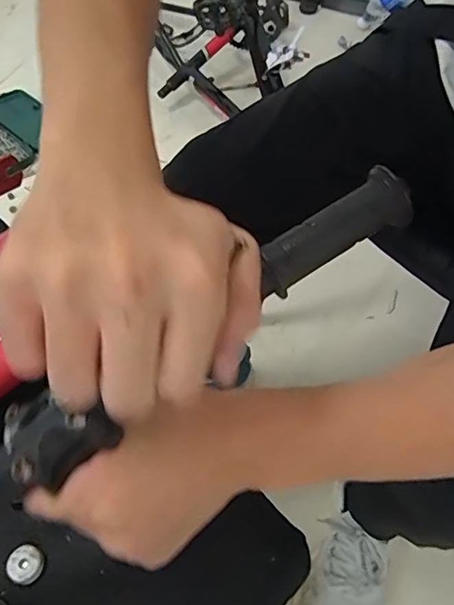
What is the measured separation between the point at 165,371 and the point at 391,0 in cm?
153.1

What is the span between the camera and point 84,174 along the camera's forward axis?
209 millimetres

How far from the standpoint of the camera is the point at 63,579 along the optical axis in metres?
0.34

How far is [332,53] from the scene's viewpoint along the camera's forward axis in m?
1.47

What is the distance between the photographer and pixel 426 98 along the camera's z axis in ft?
1.60

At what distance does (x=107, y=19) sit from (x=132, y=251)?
0.16 metres

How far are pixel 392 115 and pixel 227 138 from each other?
0.531 feet

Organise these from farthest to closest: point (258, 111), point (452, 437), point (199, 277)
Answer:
point (258, 111) → point (452, 437) → point (199, 277)

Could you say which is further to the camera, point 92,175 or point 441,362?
point 441,362

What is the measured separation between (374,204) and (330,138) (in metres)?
0.25

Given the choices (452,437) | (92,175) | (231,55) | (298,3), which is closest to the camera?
(92,175)

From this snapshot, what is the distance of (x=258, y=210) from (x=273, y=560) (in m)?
0.30

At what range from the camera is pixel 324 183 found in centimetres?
50.6

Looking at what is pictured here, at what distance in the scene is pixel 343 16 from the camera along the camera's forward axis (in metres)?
1.48

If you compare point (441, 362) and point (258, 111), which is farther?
point (258, 111)

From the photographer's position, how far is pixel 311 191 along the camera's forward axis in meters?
0.51

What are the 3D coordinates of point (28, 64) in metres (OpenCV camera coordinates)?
(-0.522, -0.626, 1.348)

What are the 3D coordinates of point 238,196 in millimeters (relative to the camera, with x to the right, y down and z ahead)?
(11, -102, 495)

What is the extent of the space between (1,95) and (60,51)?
1.22 metres

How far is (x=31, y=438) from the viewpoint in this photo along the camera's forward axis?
0.23m

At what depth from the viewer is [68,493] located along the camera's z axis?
0.773 feet

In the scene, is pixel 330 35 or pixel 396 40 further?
pixel 330 35

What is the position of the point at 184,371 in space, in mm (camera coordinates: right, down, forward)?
(-15, 24, 189)
